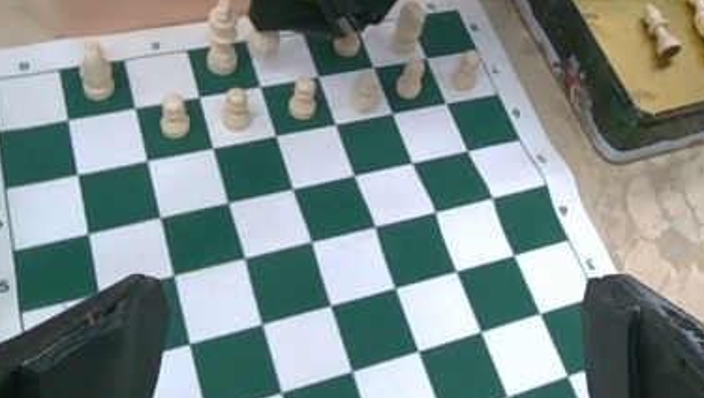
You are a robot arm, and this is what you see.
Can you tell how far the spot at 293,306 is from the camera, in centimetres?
43.1
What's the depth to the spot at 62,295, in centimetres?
41.7
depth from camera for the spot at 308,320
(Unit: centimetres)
42.8
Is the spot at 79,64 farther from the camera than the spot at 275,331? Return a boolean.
true
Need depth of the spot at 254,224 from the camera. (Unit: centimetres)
45.0
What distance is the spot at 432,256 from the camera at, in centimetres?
45.5
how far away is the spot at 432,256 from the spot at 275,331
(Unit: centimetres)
9.7
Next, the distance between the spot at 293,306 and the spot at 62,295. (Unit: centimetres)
11.4
